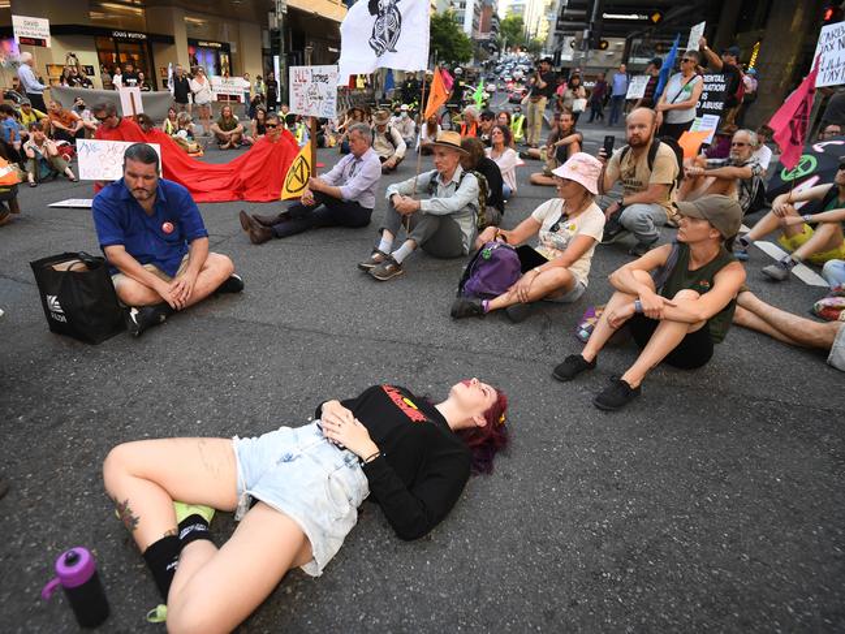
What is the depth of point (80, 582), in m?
1.398
